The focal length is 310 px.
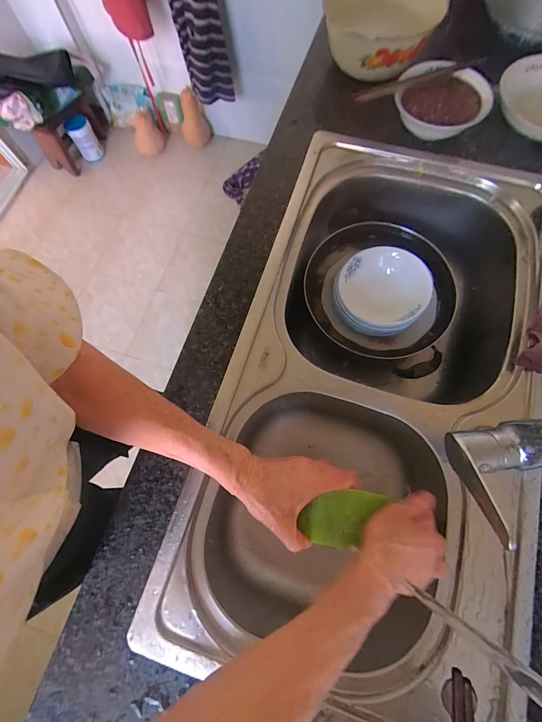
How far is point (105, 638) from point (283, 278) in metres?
0.488

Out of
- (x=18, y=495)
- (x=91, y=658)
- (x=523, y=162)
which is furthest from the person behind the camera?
(x=523, y=162)

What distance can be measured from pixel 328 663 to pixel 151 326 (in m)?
1.210

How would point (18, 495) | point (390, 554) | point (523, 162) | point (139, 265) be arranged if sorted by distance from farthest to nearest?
1. point (139, 265)
2. point (523, 162)
3. point (390, 554)
4. point (18, 495)

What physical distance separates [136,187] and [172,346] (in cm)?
78.7

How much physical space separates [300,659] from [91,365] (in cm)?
28.3

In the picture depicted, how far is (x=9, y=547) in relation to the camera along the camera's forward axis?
0.579 ft

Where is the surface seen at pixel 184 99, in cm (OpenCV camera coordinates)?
(-34.4, -104.4, 125.1)

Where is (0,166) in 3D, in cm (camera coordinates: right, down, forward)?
(-119.3, -85.7, 138.2)

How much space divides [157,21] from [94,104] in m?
0.572

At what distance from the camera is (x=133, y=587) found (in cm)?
35.8

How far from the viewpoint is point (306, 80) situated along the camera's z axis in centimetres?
58.0

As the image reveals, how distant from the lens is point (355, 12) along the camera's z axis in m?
0.520

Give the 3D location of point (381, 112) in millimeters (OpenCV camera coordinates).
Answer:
(182, -411, 517)

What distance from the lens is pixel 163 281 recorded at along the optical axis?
4.290ft

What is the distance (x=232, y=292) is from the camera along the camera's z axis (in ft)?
1.516

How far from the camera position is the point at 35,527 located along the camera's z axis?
0.193m

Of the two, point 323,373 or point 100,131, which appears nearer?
point 323,373

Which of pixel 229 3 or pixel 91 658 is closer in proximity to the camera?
pixel 91 658

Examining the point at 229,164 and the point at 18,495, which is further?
the point at 229,164

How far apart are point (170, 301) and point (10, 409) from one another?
115.9 centimetres

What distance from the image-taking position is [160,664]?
33.2 cm

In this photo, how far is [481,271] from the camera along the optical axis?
56.6cm
